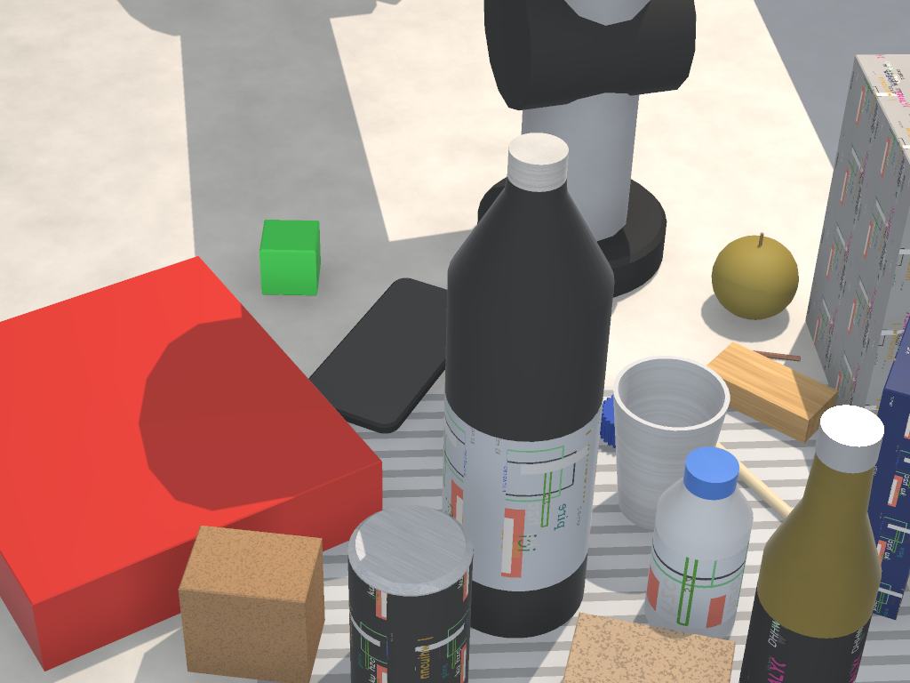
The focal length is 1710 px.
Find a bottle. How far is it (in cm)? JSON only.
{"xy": [820, 565], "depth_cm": 84.4}
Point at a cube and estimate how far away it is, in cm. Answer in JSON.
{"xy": [290, 257], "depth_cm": 124.9}
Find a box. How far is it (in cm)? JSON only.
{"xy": [252, 605], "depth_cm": 94.4}
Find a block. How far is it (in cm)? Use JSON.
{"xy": [773, 392], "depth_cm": 116.2}
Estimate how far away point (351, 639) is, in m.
0.933
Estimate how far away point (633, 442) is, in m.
1.041
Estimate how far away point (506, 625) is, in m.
1.006
